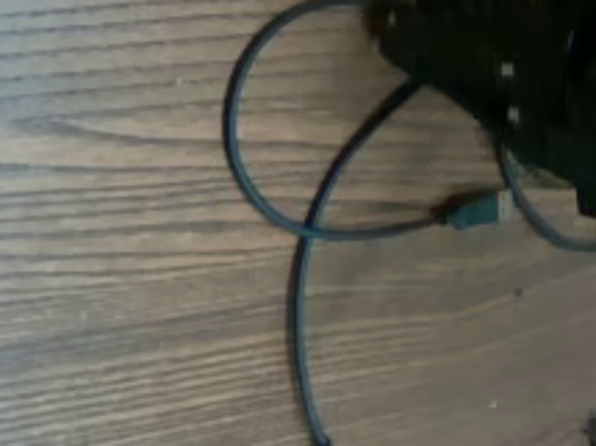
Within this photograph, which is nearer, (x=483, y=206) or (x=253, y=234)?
(x=253, y=234)

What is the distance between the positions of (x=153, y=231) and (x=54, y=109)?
58 mm

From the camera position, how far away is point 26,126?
0.922ft

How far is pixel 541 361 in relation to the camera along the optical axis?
0.476m

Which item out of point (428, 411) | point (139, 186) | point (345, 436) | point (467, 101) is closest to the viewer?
point (139, 186)

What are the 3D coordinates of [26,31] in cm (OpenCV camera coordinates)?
(-8.7, -6.1, 27.5)

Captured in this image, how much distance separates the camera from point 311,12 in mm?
348

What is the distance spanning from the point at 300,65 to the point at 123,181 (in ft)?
0.286

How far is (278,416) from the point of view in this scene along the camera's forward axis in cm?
37.0

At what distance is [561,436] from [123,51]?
320 mm

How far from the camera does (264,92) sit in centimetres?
34.0

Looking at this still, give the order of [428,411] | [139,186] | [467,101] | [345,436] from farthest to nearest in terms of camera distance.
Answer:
[428,411]
[345,436]
[467,101]
[139,186]

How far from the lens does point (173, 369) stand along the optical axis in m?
0.334

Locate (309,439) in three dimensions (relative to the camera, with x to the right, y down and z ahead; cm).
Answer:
(0.3, 8.8, 38.4)

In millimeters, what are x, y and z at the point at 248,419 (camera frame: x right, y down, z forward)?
(-21, 76, 361)

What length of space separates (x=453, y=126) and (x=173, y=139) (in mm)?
145

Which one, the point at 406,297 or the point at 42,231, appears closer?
the point at 42,231

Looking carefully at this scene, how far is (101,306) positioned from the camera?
31.0 cm

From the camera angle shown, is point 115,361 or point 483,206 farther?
point 483,206

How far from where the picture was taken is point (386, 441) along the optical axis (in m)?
0.413

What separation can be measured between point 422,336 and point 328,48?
13.9 centimetres

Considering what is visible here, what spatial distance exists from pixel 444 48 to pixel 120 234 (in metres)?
0.136

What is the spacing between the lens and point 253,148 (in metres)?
0.340
